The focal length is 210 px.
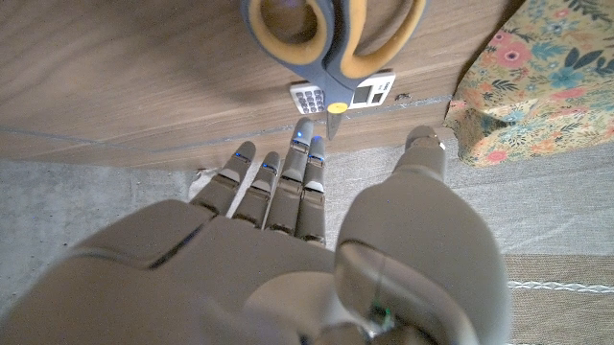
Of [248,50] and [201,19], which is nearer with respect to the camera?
[201,19]

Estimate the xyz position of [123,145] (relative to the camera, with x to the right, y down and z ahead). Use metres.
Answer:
(-0.294, -0.050, 0.333)

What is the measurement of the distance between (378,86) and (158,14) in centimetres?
15.4

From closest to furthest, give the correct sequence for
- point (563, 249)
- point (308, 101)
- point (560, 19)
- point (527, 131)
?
point (560, 19) → point (308, 101) → point (527, 131) → point (563, 249)

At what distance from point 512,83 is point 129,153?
0.54m

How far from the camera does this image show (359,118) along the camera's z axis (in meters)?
0.29

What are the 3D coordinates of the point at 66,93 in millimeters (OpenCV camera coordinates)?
(-196, -64, 171)

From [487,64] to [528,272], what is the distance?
18.14 inches

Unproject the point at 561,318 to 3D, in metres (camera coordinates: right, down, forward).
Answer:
(0.463, 0.237, 0.394)

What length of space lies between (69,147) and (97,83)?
259mm

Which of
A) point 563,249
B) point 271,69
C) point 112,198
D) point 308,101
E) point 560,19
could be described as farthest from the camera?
point 112,198

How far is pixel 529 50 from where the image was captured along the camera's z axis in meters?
0.13

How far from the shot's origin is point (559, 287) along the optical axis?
1.302ft

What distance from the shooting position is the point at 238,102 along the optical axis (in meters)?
0.21

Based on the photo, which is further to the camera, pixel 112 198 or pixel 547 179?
pixel 112 198

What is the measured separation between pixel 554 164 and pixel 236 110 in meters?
0.58

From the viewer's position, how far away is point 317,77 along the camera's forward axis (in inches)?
5.52

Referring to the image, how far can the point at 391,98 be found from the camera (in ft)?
0.75

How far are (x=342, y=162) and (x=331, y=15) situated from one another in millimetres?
459

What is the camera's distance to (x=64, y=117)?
216 mm

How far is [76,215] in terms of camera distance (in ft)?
1.48

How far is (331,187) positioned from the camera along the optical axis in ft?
1.82

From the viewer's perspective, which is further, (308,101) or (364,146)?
(364,146)
